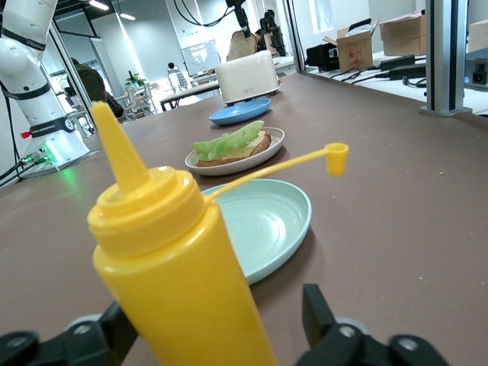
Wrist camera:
**Question:** The bottle at pixel x=175, y=252 closer than 20 cm to the fingertips? Yes or no?
**Answer:** Yes

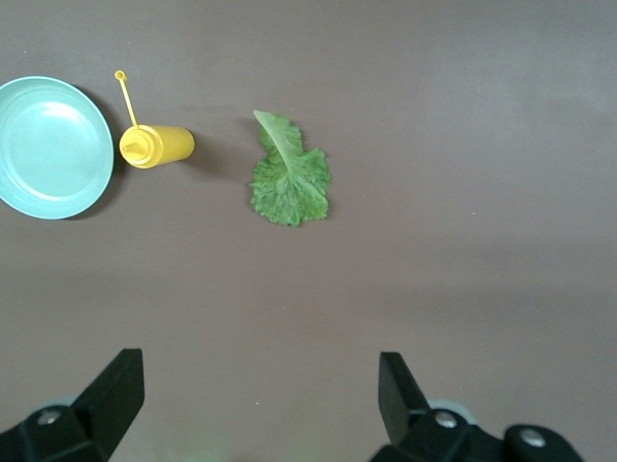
**Question:** The green lettuce leaf at pixel x=289, y=170 closer than 50 cm to the fingertips? Yes or no?
**Answer:** Yes

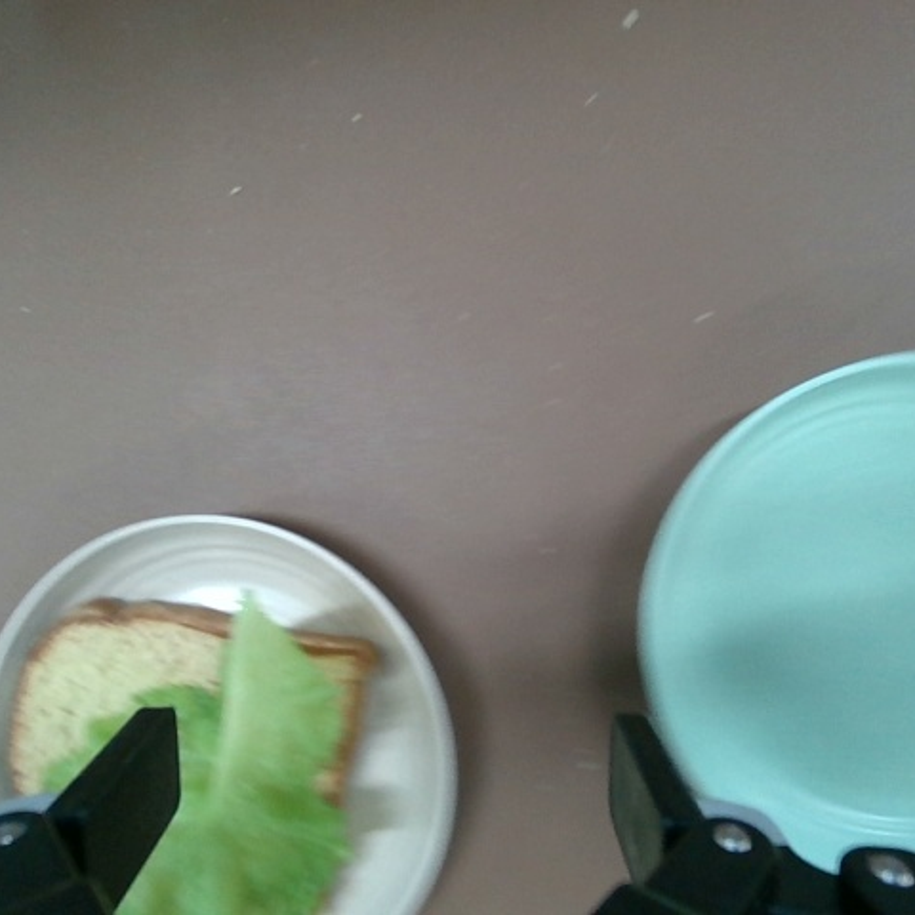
**Question:** The ruffled green lettuce leaf at pixel x=265, y=765 closer than 23 cm to the fingertips? Yes or no?
**Answer:** Yes

